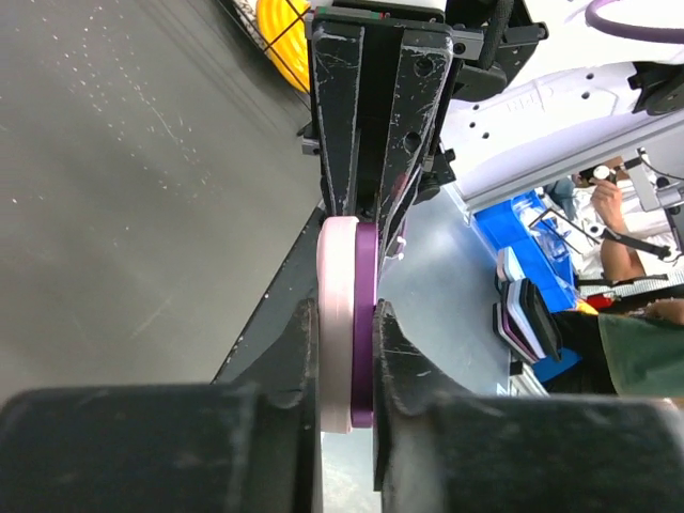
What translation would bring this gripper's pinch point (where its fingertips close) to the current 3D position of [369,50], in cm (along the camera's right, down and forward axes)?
(0.9, -11.1, 3.5)

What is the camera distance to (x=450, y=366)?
0.647 metres

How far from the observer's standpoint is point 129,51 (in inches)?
14.99

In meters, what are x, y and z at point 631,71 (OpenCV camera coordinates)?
(0.273, -0.179, 0.397)

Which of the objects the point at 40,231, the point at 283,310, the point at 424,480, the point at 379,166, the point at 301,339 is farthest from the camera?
the point at 283,310

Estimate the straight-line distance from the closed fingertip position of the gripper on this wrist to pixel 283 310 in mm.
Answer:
287

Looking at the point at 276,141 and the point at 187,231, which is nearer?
the point at 187,231

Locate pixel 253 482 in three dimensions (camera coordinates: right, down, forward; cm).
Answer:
(-0.7, 1.6, 3.0)

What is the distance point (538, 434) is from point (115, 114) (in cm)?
40.7

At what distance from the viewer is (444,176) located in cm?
49.4

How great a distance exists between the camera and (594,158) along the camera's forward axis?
748mm

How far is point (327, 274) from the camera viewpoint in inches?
5.35

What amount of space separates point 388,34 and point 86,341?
0.891ft

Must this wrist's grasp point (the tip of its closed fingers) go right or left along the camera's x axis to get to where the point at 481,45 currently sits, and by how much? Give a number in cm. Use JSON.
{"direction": "right", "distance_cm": 5.8}

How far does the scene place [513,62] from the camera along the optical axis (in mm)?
295

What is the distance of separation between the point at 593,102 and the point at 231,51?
0.401 metres

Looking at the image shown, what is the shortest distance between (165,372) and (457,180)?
2.335ft

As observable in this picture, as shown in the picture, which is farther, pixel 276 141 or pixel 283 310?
pixel 276 141

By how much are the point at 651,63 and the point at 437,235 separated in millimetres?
413

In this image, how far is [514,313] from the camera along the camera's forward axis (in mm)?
772

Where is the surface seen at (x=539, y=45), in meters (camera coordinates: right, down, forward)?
(0.144, -0.159, 0.311)

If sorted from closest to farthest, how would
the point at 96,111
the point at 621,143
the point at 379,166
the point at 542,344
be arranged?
the point at 379,166
the point at 96,111
the point at 621,143
the point at 542,344

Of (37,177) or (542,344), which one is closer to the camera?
(37,177)

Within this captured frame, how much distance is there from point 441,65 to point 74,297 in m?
0.277

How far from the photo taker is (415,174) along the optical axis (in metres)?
0.226

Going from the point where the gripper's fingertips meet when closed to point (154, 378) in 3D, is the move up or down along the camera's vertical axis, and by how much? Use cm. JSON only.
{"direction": "down", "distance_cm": 7.2}

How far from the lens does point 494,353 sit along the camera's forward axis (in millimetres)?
784
